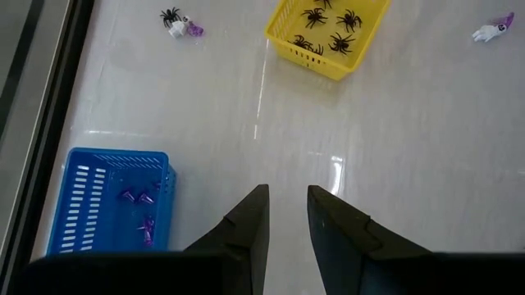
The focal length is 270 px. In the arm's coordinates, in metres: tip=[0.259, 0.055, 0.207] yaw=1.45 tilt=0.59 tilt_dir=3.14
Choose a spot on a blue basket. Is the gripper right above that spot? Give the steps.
Blue basket: pixel (83, 206)
Where the gripper would land: (288, 208)
Offset right in the image ≈ -0.231 m
Offset up in the image ≈ 0.003 m
Image right, in the arm's axes = (cos(yaw), sin(yaw)) = (cos(1.45), sin(1.45)) = (0.121, 0.993)
Image up, in the arm's axes = (-sin(yaw), cos(yaw)) = (-0.993, 0.121)
Move = offset right × image right + offset up × image up = -0.231 × (0.121, 0.993) + 0.003 × (-0.993, 0.121) = (-0.031, -0.229) m
Goal = tip + move = (0.259, 0.055) + (-0.031, -0.229) = (0.228, -0.174) m
Distance to move = √((-0.031)² + (-0.229)²) = 0.231 m
Lined up (within 0.02 m)? 0.231 ≥ 0.02, so no
